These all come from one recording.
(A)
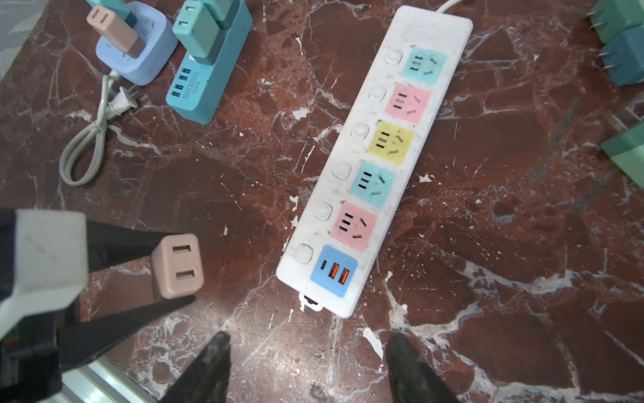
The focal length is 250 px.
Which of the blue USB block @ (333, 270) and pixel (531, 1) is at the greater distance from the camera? pixel (531, 1)
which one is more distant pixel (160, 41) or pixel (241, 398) pixel (160, 41)
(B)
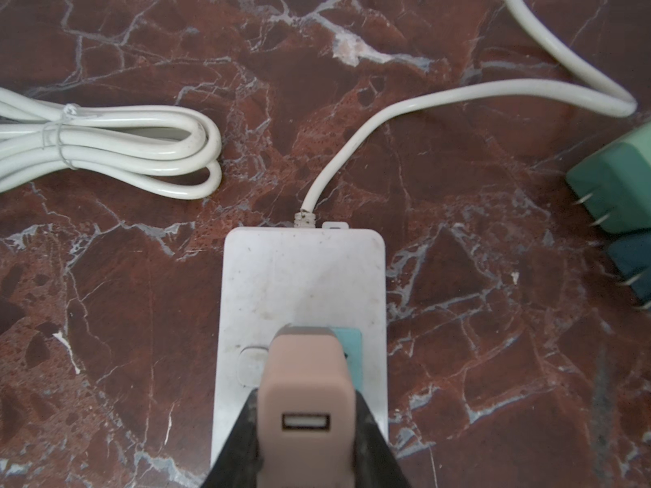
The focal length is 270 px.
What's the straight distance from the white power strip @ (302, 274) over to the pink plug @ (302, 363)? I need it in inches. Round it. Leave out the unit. 2
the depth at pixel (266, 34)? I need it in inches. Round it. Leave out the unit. 7
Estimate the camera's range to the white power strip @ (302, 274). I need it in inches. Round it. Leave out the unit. 5
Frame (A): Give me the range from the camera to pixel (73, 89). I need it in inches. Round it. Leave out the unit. 15
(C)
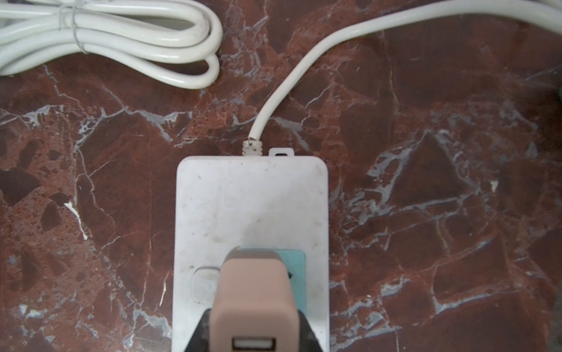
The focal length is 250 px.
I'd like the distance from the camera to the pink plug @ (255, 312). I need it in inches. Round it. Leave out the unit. 3
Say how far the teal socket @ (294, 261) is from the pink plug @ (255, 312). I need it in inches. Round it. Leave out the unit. 2
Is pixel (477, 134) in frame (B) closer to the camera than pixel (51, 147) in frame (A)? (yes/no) yes
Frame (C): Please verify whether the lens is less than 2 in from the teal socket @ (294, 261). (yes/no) no
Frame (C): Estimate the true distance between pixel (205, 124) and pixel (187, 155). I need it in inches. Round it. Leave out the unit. 1
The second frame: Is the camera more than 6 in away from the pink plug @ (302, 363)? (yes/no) no
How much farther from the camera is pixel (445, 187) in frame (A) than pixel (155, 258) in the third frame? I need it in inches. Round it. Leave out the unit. 5
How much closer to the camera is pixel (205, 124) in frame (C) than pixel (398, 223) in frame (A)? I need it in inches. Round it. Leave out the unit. 4
